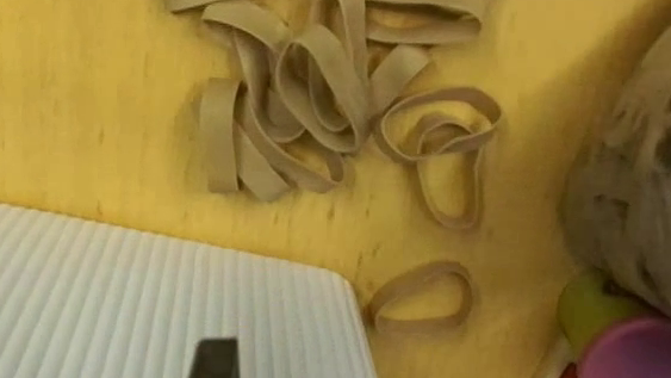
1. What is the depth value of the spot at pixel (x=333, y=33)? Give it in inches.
12.8 in
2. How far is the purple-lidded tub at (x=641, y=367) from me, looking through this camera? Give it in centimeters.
37.1 cm
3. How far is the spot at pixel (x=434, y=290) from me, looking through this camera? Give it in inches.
16.0 in
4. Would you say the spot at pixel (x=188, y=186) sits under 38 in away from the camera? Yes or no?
yes
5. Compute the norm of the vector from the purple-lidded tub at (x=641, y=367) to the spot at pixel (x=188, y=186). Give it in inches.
8.3 in
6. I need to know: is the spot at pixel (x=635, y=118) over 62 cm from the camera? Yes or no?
no
